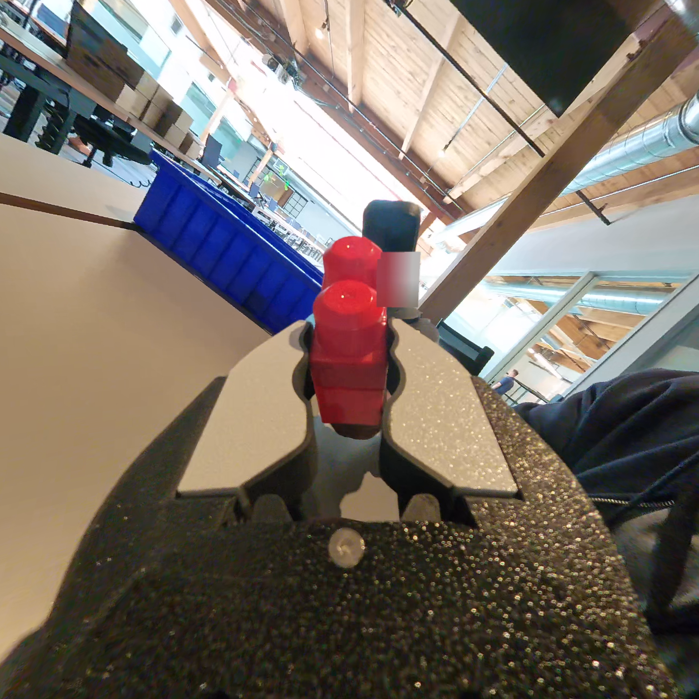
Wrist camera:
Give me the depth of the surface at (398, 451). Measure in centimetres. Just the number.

6.9

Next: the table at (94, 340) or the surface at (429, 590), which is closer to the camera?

surface at (429, 590)

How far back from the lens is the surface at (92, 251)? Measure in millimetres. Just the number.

288

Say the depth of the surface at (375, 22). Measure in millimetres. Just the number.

3655

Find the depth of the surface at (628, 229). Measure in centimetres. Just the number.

279.5

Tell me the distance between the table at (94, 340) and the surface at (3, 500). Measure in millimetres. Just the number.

119

